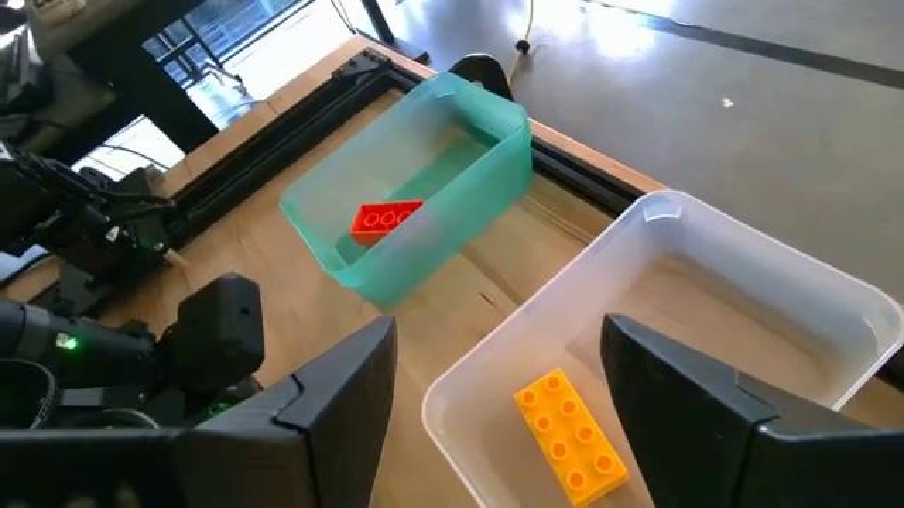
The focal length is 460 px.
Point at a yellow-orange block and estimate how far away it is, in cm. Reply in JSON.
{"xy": [567, 431], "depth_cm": 24.0}
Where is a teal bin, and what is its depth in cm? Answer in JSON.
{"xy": [488, 170], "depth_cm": 33.5}
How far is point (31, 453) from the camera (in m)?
0.04
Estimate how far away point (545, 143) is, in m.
0.38
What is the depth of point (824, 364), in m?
0.24
